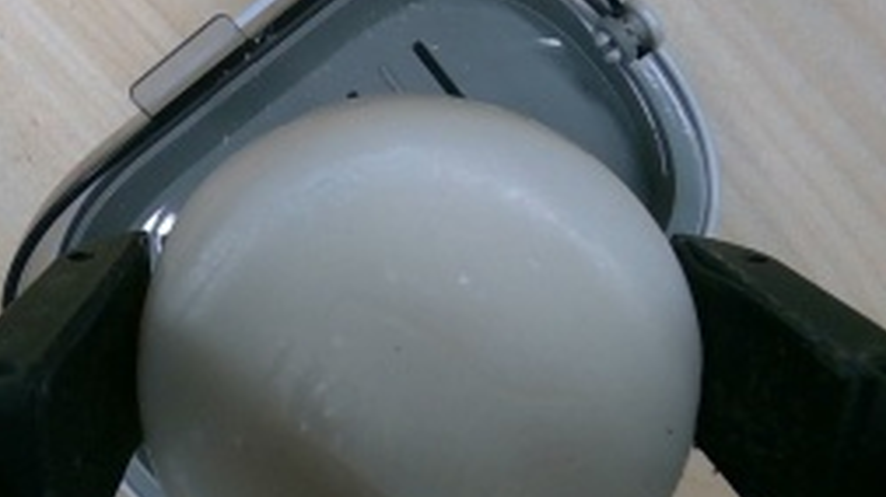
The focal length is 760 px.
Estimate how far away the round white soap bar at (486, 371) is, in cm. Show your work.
Physical size ~ 6.1 cm
Opposite edges: (141, 371), (698, 371)
Size in pixels = 698 - 141 = 557 px
Depth = focal length * physical size / size in pixels = 760 * 6.1 / 557 = 8.3 cm
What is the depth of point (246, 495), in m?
0.08
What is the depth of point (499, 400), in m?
0.08
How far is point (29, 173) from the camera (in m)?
0.18
